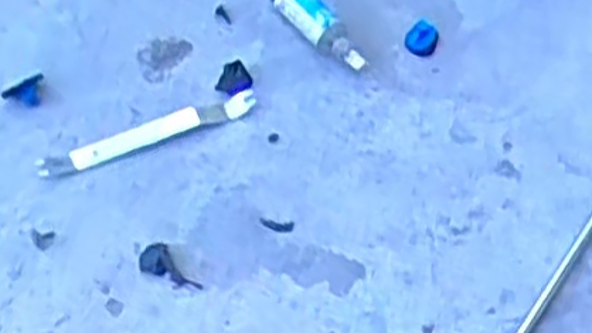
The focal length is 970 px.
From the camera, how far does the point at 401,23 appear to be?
1.089m

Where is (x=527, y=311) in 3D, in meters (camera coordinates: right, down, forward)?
(0.230, 0.144, 0.961)

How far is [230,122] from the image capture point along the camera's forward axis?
1.025 metres

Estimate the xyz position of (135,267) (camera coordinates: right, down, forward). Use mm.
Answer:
(-157, 98, 957)

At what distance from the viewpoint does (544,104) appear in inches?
41.42

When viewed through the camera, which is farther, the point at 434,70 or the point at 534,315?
the point at 434,70

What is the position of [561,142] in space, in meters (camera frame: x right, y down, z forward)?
(0.283, -0.026, 1.031)

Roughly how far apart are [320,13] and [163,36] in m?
0.172

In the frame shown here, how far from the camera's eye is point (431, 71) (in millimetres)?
1078

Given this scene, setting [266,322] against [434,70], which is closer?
[266,322]

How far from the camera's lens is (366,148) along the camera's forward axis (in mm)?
1023

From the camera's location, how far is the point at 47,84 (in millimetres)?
1033

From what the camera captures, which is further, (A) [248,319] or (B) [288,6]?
(B) [288,6]

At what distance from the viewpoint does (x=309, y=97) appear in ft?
3.398

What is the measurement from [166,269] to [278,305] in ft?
0.380

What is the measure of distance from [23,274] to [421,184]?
40.2 cm

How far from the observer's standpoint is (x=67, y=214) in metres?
0.967

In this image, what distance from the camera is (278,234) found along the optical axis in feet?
3.171

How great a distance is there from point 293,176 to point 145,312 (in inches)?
7.91

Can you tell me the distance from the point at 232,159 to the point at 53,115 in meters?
0.193

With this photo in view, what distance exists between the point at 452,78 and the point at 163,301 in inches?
15.65
